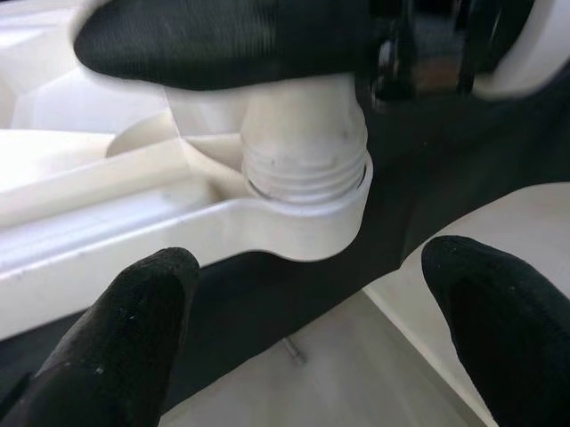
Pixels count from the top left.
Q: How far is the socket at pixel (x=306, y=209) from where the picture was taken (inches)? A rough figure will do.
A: 6 in.
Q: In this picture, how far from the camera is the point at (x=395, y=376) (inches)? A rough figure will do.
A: Its depth is about 32 in.
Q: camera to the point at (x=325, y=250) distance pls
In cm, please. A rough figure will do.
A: I'd estimate 17 cm.
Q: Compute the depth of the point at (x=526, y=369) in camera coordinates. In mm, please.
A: Roughly 64 mm from the viewpoint.
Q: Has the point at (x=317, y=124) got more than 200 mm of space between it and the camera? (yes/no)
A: No
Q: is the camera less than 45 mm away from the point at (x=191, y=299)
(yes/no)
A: No
